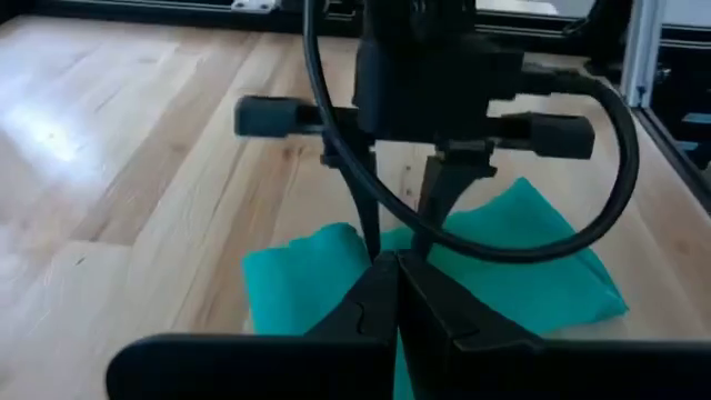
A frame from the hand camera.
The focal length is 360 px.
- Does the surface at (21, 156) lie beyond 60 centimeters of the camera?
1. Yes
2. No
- 2.
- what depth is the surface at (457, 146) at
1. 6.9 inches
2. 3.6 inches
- 1.
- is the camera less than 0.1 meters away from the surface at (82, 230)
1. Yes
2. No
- 2.
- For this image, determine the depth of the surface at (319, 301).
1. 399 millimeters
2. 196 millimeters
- 2.
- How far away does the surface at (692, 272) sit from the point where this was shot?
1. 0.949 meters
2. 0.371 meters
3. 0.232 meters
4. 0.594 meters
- 3.
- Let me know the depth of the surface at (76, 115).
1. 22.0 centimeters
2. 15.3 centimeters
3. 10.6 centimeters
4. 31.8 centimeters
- 4.
